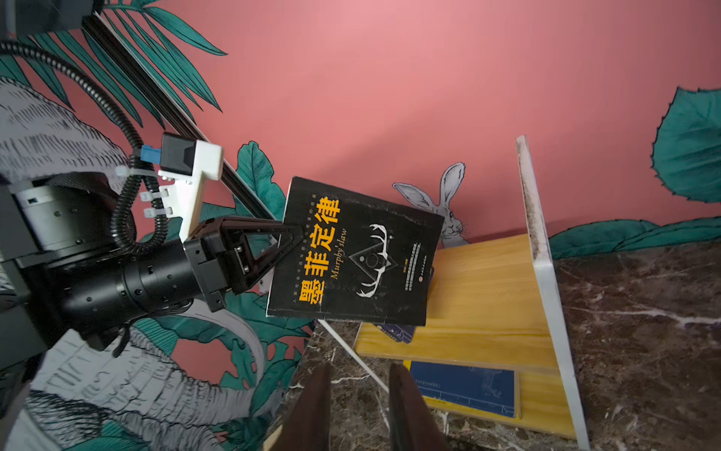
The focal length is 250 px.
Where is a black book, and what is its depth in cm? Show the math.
Location: (354, 273)
Opposite edges: (295, 248), (431, 273)
Size in the image = sqrt((431 - 295)^2 + (273 - 248)^2) = 138 px
True size: about 17.8 cm
Depth = focal length * true size / size in the image = 250 * 17.8 / 138 = 32.2 cm
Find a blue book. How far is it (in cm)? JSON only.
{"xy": [481, 389], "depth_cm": 41.7}
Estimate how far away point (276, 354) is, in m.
0.799
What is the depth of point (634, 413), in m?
0.351
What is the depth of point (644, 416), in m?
0.343
